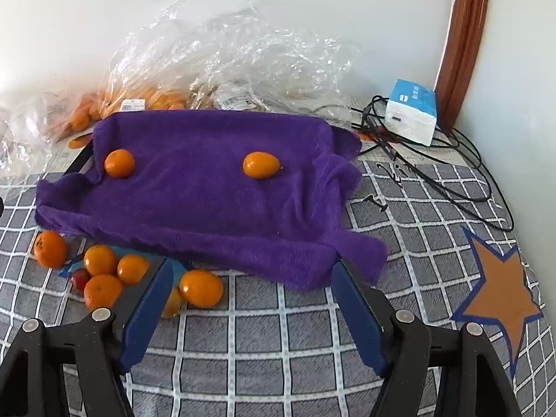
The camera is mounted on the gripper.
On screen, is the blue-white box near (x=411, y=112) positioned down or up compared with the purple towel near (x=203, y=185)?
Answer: Up.
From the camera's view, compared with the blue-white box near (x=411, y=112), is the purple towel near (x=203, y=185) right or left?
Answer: Left.
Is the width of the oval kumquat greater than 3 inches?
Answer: No.
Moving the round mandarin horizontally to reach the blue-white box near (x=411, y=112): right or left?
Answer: Right.
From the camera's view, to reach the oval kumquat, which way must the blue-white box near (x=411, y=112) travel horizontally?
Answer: Left.
